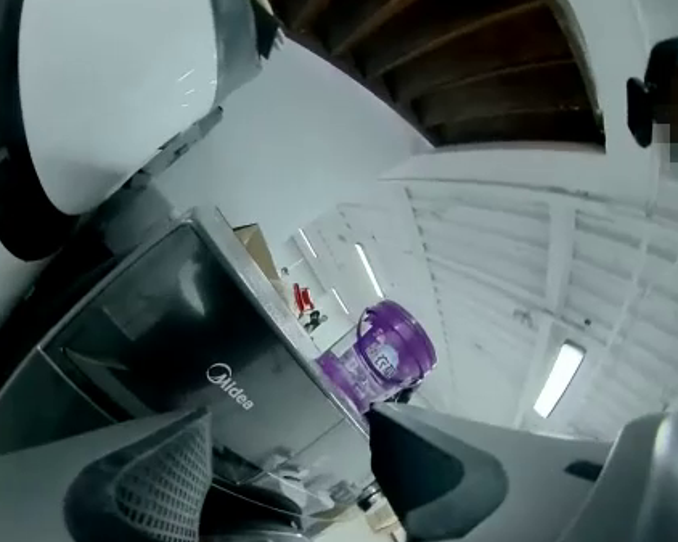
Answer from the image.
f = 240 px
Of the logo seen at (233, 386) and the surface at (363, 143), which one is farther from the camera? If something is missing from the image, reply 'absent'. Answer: The surface at (363, 143)
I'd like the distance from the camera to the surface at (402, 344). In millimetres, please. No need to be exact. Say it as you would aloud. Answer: Three hundred eighty-nine millimetres
